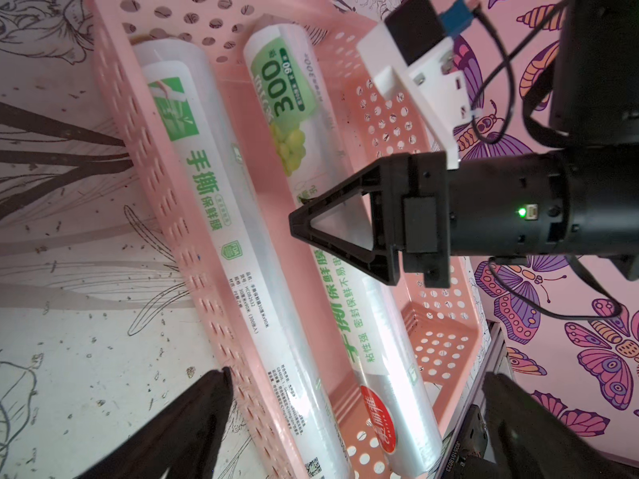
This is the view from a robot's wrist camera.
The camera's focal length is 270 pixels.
### What's the planar correction from the current tool axis to the roll located at (175, 64)? (in centimeters) Answer in JSON. Positive means right and down.
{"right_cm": -10.4, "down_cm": -10.0}

### How far should you strafe to line up with the pink basket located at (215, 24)? (in centimeters) Answer in JSON. Use signs: + is right.
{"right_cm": -8.8}

### How much does the wrist need to advance for the fingertips to be even with the roll located at (175, 64)? (in centimeters) Answer in JSON.
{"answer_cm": 11.5}

### What's the approach-axis offset to the pink basket from the fingertips? (in centimeters) Answer in JSON.
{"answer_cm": 14.0}

### Robot, how far up or down in your own frame do you need to shift to line up with the pink basket? (in centimeters) Answer in JSON. Count down as positive.
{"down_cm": -12.2}

